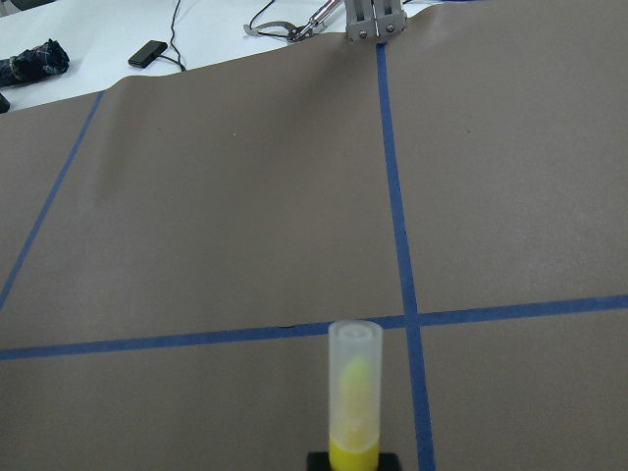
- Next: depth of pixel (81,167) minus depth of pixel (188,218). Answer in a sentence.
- Along the optical axis, pixel (81,167) is offset behind pixel (188,218) by 0.102 m.
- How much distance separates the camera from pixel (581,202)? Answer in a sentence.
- Pixel (581,202) has a depth from the camera of 0.351 m.
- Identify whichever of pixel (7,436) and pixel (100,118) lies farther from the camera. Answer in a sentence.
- In this photo, of pixel (7,436) and pixel (100,118), the more distant one is pixel (100,118).
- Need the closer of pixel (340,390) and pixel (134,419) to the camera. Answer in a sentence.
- Measured from the camera, the closer of pixel (340,390) and pixel (134,419) is pixel (340,390).
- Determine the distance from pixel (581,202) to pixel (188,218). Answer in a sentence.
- As the crow flies, pixel (581,202) to pixel (188,218) is 0.349 m.
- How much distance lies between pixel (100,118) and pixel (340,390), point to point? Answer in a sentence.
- The distance from pixel (100,118) to pixel (340,390) is 0.590 m.
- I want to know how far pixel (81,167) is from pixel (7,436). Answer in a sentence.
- The vector from pixel (81,167) to pixel (7,436) has a length of 0.315 m.
